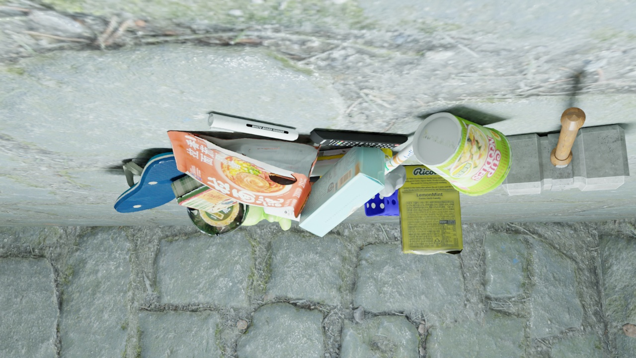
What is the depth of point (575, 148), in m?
0.545
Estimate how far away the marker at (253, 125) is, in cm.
60.0
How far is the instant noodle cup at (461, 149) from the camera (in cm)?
59.7
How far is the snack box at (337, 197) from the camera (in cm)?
74.0
